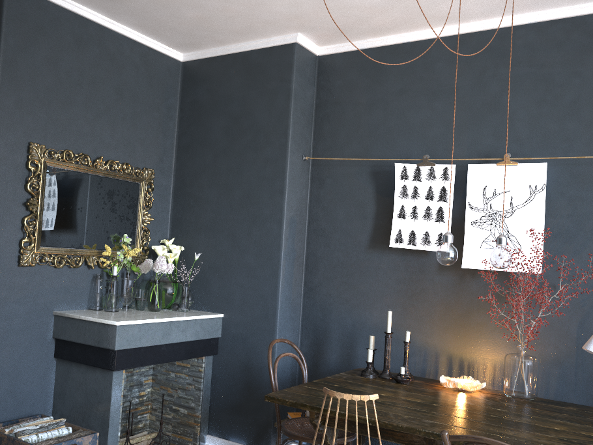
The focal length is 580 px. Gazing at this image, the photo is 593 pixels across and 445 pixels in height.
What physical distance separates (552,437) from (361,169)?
7.16 feet

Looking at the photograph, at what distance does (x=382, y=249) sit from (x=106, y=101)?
2.19 meters

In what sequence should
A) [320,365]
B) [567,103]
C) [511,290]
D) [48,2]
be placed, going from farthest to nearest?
[320,365] → [48,2] → [567,103] → [511,290]

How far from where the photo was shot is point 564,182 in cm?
339

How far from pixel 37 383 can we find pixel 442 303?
2640 millimetres

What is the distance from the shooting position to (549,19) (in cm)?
350

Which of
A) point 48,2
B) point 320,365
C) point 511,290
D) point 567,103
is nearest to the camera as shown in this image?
point 511,290

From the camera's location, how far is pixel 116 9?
153 inches

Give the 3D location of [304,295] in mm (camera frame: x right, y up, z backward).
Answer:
(60, -539, -4255)

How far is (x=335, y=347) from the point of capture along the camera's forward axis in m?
4.08

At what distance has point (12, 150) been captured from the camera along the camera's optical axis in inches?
138

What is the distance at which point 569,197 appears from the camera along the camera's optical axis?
337 centimetres

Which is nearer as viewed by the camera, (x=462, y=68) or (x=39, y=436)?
(x=39, y=436)

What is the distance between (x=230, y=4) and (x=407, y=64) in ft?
4.11

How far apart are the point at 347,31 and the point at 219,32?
921 millimetres

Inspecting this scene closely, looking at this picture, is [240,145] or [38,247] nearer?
[38,247]

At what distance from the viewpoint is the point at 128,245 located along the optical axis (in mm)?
4168

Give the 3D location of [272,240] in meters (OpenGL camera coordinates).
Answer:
(-0.17, -0.12, -4.09)

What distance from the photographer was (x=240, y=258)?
4.22 meters

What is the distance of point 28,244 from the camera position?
3596mm

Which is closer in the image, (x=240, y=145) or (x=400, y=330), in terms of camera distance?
(x=400, y=330)

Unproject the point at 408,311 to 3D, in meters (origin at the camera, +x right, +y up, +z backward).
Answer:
(0.74, -0.59, -3.82)

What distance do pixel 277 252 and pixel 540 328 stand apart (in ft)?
5.73
